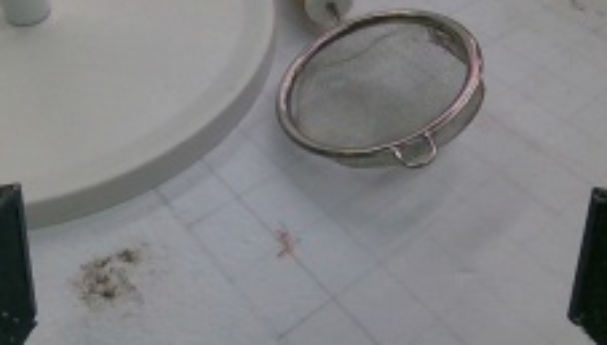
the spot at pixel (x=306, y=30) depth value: 25 centimetres
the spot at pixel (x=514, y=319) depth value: 17 centimetres
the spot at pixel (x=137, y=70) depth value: 22 centimetres
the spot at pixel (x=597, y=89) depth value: 24 centimetres
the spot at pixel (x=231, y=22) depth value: 24 centimetres
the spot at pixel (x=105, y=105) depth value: 20 centimetres
